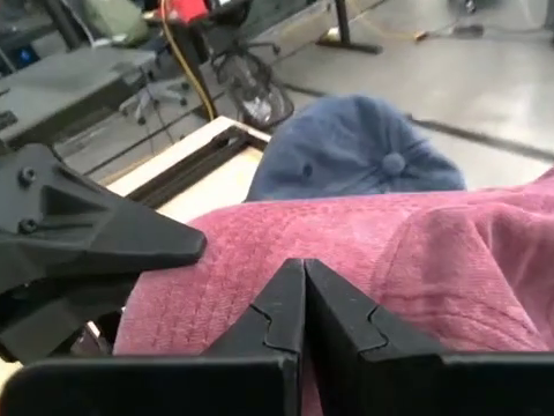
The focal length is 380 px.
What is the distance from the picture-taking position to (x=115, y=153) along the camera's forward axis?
297.3cm

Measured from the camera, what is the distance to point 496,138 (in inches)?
74.62

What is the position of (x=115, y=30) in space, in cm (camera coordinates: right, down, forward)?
(-127.5, -140.1, 291.9)

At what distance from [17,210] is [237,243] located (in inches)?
3.30

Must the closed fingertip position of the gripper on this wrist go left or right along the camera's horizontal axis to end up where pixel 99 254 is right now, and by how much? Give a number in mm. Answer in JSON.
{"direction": "left", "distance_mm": 71}

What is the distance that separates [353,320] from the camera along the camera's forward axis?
0.224 ft

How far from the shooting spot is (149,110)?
3.313m

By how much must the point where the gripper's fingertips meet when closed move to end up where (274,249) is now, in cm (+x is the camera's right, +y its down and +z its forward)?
(-1.0, -0.4, 2.6)

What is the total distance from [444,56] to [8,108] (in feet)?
8.842

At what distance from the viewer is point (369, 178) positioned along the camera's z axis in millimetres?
276

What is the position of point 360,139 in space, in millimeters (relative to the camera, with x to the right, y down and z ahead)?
(62, -51, 281)

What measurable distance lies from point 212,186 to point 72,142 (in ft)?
10.297

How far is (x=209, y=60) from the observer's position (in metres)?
3.295

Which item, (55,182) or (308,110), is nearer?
(55,182)

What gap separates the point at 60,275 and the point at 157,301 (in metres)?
0.040

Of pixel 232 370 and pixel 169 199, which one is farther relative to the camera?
pixel 169 199

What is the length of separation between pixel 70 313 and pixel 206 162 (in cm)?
61.3

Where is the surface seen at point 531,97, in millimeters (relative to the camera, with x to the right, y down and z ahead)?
(1398, -606, 2062)

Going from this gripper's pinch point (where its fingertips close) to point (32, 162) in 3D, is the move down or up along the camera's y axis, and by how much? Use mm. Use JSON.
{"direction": "up", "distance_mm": 37}

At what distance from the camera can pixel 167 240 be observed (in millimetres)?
135

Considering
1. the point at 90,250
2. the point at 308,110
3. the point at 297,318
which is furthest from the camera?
the point at 308,110

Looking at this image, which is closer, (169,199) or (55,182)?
(55,182)

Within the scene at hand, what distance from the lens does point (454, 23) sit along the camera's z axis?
9.950 feet

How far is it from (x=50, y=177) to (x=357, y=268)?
0.415 ft

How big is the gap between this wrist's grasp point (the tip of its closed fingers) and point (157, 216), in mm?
65

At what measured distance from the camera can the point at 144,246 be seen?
0.132 m

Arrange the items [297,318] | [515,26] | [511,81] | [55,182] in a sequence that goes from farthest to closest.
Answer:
1. [515,26]
2. [511,81]
3. [55,182]
4. [297,318]
